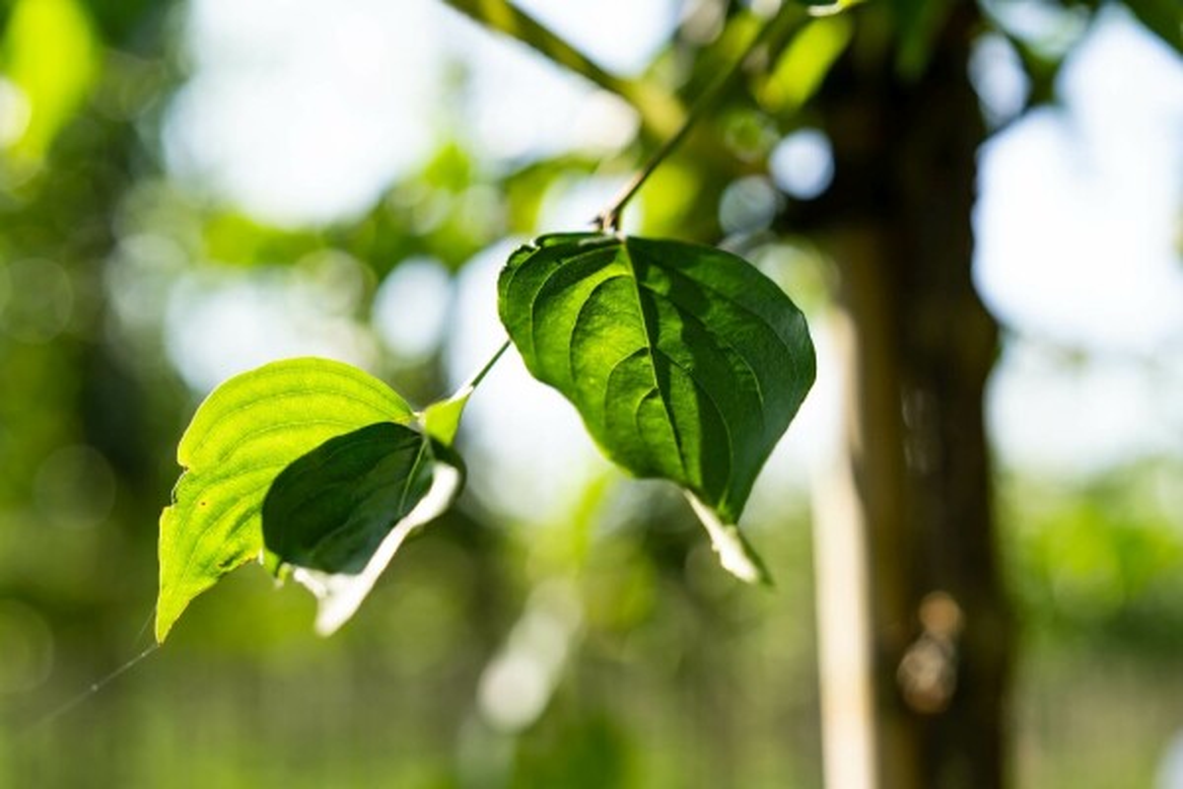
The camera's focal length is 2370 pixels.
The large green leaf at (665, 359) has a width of 6.8 centimetres.
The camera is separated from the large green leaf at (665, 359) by 51.0 centimetres.
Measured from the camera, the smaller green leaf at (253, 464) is 50.4 centimetres away.
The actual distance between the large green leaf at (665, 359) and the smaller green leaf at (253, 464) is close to 9.1 centimetres.
